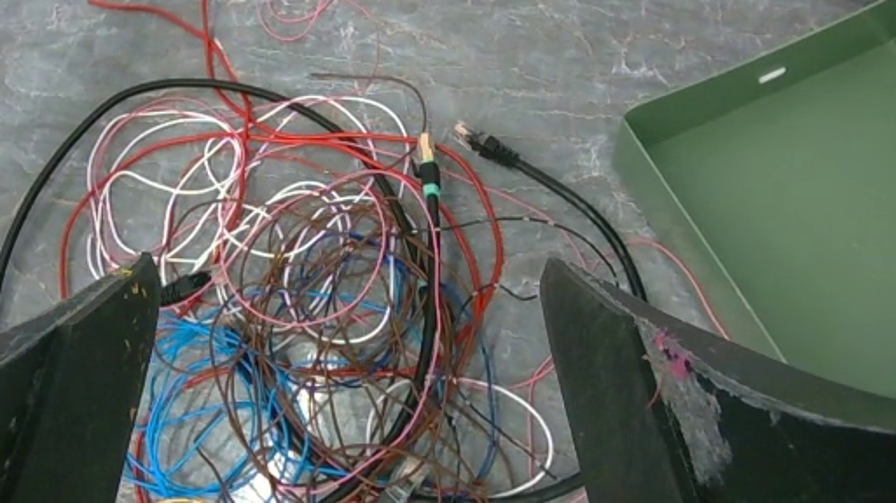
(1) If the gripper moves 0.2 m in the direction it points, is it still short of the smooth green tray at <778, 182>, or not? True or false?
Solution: False
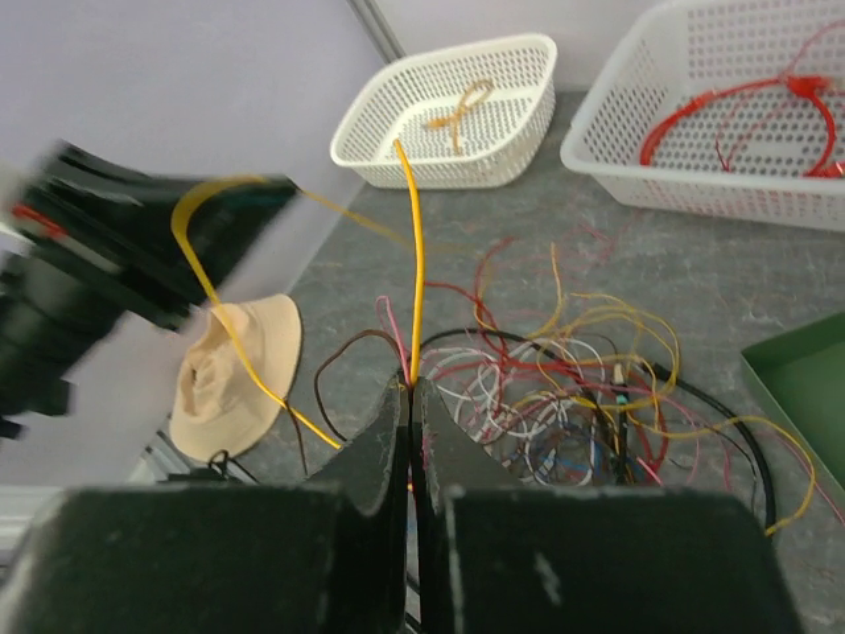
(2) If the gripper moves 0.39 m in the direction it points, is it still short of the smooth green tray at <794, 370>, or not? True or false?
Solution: False
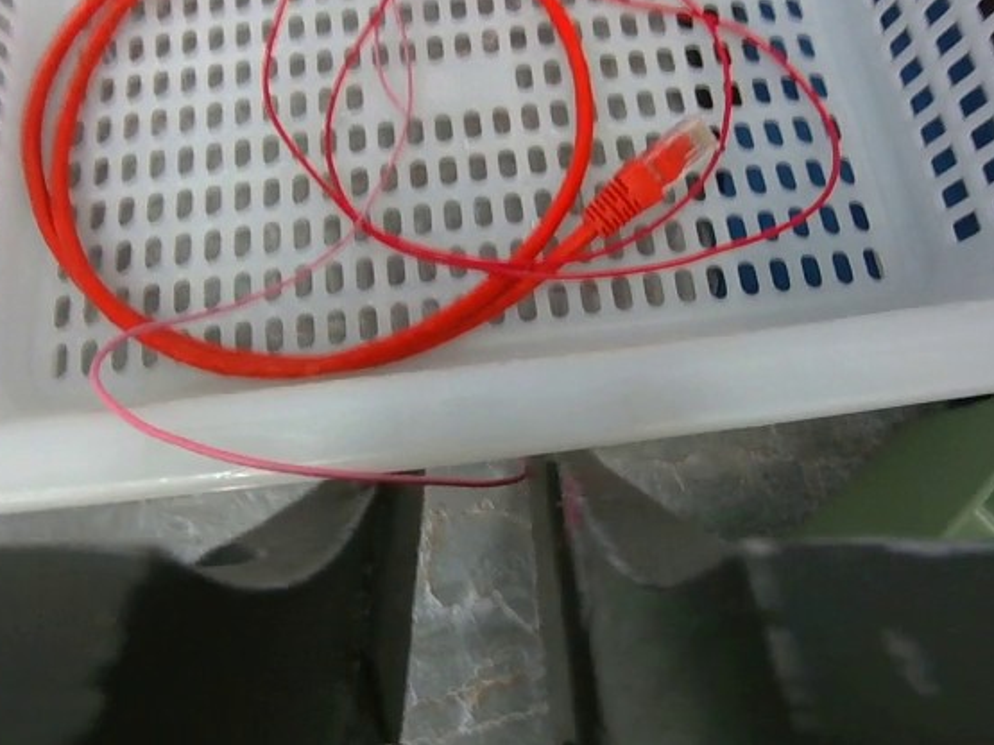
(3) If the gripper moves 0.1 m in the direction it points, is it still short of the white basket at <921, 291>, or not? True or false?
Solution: False
